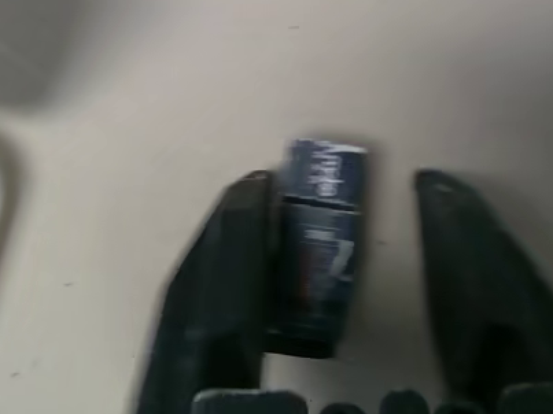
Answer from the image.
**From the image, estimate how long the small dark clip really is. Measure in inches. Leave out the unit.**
2

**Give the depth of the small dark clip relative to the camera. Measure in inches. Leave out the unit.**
4

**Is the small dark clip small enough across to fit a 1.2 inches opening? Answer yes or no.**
Yes.

